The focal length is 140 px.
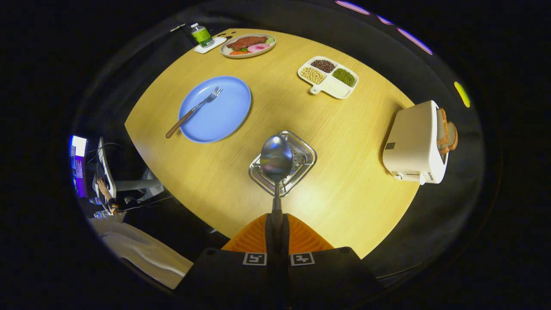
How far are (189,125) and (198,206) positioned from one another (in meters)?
0.240

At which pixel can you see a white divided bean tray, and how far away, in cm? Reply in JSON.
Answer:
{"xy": [328, 77], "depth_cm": 30.3}

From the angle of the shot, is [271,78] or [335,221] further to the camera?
[271,78]

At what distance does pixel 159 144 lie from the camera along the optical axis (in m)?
0.315

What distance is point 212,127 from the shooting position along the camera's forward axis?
0.303 metres

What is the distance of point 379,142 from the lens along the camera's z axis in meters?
0.309

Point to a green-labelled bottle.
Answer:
(201, 35)

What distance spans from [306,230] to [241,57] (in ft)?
1.674

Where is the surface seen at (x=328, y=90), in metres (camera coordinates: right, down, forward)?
(0.128, -0.209, 0.305)

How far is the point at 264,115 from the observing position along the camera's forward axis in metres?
0.311

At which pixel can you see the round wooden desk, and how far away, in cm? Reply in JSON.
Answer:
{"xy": [344, 142], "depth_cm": 30.8}

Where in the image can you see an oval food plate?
[248, 45]

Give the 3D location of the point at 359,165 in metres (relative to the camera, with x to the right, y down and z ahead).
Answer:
(0.197, 0.015, 0.303)

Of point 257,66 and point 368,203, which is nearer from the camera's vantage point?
point 368,203

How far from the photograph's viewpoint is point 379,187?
30.0cm

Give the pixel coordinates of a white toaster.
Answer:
[413, 144]

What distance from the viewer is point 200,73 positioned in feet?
1.068

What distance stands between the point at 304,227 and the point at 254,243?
4.5 cm

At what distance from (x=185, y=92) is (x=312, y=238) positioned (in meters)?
0.505

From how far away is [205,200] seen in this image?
29.9 cm

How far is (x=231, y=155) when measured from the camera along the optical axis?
0.304 meters
